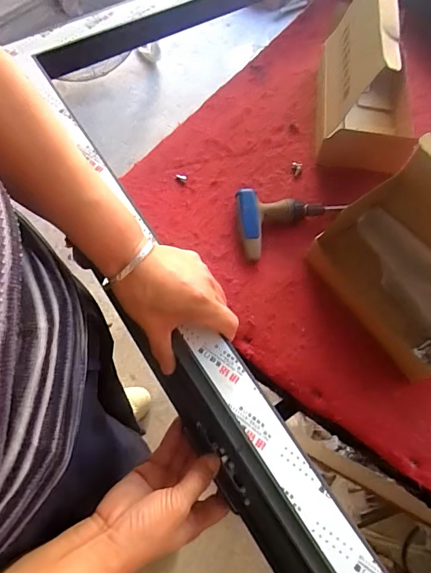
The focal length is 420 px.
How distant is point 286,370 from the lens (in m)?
0.453

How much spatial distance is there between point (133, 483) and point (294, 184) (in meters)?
0.397

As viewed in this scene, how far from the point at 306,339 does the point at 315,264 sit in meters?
0.092

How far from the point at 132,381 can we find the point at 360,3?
1.033 m

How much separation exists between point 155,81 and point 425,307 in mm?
1482

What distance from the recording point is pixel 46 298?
319 millimetres

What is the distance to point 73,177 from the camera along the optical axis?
12.20 inches

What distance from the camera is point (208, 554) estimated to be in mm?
1077

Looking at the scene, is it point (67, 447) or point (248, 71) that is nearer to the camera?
point (67, 447)

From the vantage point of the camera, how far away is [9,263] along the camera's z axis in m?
0.186

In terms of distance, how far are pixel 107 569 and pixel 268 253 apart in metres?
0.340

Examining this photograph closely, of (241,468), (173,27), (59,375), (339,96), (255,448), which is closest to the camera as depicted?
(59,375)

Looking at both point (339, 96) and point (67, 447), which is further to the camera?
point (339, 96)

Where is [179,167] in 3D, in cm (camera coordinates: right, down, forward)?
(-4.7, -15.5, 53.6)

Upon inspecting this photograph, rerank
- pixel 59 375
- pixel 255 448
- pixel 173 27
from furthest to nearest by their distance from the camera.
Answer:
pixel 173 27 > pixel 255 448 > pixel 59 375

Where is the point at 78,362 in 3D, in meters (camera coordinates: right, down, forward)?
(-0.108, 0.060, 0.330)

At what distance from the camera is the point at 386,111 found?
0.605 metres

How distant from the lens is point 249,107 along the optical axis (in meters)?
0.581

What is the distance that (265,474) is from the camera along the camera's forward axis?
35.9cm

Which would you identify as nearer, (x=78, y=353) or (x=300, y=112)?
(x=78, y=353)

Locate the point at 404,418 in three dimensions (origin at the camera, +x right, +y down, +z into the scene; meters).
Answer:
(0.199, 0.139, 0.442)

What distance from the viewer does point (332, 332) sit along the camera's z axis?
471mm

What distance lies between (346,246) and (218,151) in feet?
0.686
